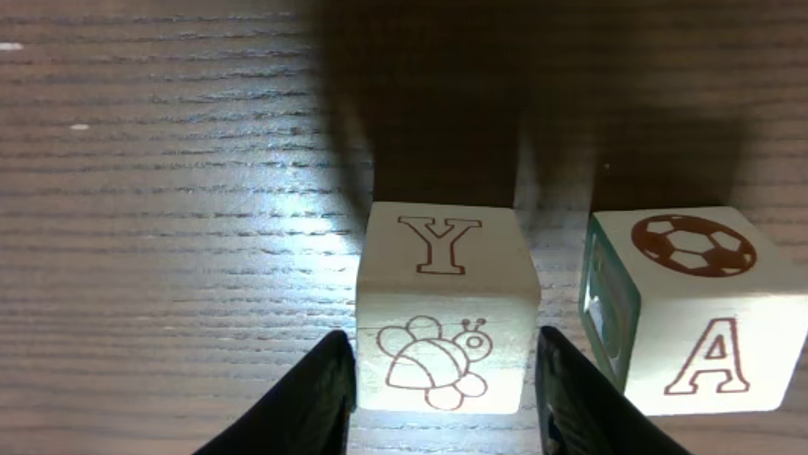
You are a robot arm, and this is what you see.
Please tell me the depth of the bee at pixel x=434, y=360 as seen from the camera. Use m. Roughly is fine. Answer in a sentence.
The depth of the bee at pixel x=434, y=360 is 0.09 m.

How much jaw opening does the block at pixel x=447, y=290 require? Use m. Roughly is fine. Answer in a sentence.
For the block at pixel x=447, y=290, the width is 0.03 m.

At what distance from the camera does the block at pixel x=447, y=290 appear? Use m. Roughly is fine. Answer in a sentence.
Looking through the camera, the block at pixel x=447, y=290 is about 0.08 m away.

